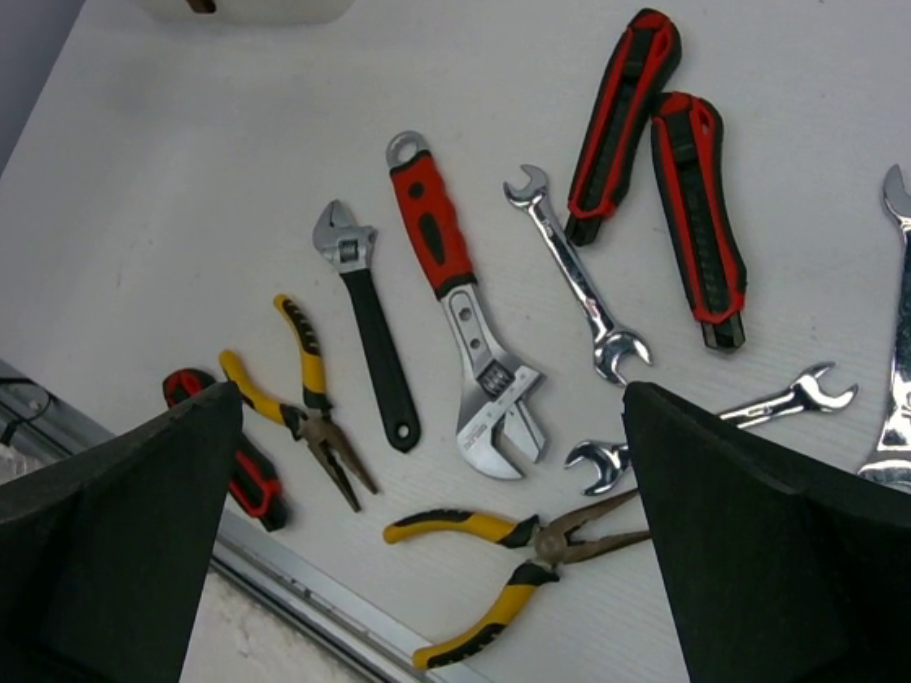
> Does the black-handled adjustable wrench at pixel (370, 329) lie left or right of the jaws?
Left, that's it.
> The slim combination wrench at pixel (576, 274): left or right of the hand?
Right, judging by the image.
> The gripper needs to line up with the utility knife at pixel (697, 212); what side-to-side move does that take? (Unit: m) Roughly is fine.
Roughly 0.15 m to the right for the utility knife at pixel (697, 212).
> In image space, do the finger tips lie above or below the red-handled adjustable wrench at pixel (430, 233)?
The finger tips appear below the red-handled adjustable wrench at pixel (430, 233) in the image.
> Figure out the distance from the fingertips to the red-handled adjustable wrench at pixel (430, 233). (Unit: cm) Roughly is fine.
My estimate: 28 cm.
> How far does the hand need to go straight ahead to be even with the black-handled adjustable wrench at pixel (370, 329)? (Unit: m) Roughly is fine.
The black-handled adjustable wrench at pixel (370, 329) is 0.19 m ahead.
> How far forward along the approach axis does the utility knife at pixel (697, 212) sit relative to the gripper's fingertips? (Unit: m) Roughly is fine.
The utility knife at pixel (697, 212): 0.19 m.
